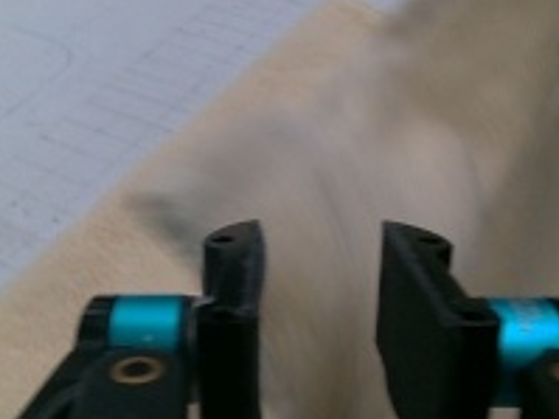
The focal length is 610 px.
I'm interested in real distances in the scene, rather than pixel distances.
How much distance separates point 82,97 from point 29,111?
32mm

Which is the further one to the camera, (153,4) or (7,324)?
(153,4)

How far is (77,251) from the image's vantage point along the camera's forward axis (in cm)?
26.8

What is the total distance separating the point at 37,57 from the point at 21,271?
185 millimetres

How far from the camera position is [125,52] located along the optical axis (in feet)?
1.324

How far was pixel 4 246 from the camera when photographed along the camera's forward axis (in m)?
0.276

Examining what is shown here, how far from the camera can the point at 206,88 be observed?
0.378 meters

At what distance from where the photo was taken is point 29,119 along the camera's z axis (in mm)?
345

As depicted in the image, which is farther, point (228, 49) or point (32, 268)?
point (228, 49)

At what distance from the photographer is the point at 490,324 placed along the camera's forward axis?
0.250 ft

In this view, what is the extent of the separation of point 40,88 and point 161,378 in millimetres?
342

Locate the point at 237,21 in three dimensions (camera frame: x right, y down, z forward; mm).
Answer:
(-30, -133, 440)

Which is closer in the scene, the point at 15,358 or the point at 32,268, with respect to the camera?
the point at 15,358

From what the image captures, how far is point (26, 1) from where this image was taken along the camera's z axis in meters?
0.448

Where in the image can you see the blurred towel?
(453, 119)

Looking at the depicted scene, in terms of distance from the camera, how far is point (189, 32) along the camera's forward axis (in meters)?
0.426

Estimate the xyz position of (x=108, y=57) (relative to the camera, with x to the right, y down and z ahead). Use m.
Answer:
(-0.111, -0.098, 0.397)

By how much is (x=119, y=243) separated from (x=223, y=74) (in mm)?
158
